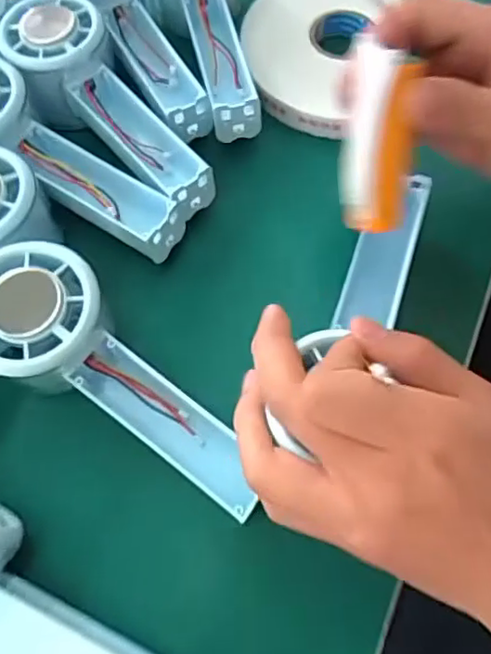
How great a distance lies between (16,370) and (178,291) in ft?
0.332

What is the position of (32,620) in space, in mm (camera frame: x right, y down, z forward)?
(-77, 103, 238)

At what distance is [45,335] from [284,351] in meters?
0.099

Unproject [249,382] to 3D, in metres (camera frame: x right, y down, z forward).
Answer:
(0.002, 0.020, 0.250)

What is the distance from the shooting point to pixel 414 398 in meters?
0.200

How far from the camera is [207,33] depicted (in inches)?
13.31

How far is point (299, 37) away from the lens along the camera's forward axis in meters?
0.345

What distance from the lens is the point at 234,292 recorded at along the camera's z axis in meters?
0.327

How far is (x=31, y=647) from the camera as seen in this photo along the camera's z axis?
23.6cm

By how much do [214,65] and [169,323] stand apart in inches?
6.06

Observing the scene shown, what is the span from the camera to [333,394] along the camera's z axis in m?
0.198

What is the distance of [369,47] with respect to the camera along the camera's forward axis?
0.204 meters

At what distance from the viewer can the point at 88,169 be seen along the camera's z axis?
1.034ft

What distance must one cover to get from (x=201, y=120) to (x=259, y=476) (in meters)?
0.195

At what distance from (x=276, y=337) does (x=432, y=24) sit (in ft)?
0.457

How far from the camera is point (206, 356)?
315 mm

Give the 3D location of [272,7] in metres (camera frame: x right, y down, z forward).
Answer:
(0.018, -0.206, 0.351)
